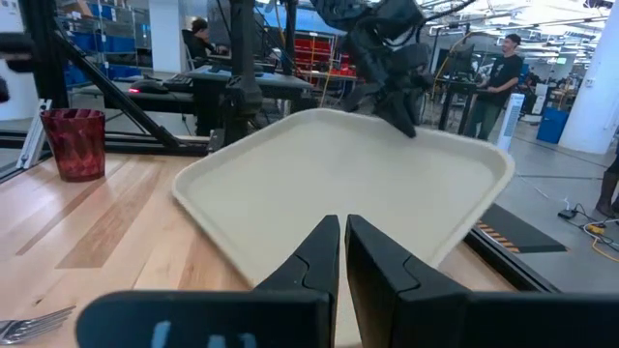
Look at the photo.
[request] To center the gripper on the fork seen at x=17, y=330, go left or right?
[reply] The fork seen at x=17, y=330? left.
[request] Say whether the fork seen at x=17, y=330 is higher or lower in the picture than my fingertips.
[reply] In the picture, the fork seen at x=17, y=330 appears lower than the fingertips.
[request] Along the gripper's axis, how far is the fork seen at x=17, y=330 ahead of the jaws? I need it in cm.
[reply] Approx. 10.1cm.
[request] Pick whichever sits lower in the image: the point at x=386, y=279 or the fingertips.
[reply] The point at x=386, y=279 is lower in the image.
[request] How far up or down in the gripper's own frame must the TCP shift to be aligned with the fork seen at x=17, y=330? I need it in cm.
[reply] Move 15.5cm down.
